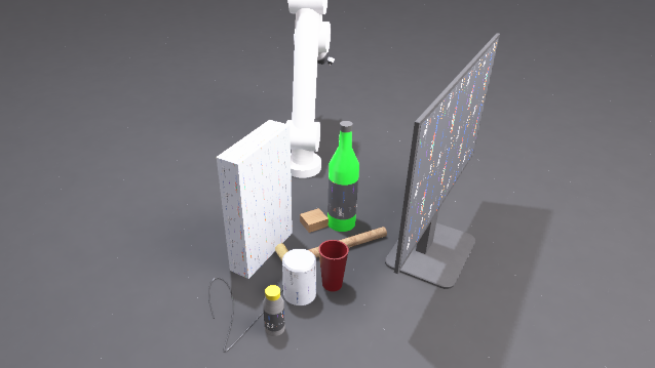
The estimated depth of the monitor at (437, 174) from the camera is 102.1 cm.
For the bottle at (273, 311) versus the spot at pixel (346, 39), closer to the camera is the bottle at (273, 311).
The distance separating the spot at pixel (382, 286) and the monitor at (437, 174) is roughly 29.9 cm.
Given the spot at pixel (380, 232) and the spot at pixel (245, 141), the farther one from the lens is the spot at pixel (380, 232).
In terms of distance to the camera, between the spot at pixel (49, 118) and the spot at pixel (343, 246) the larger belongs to the spot at pixel (49, 118).
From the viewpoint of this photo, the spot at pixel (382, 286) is 113.8 cm away.
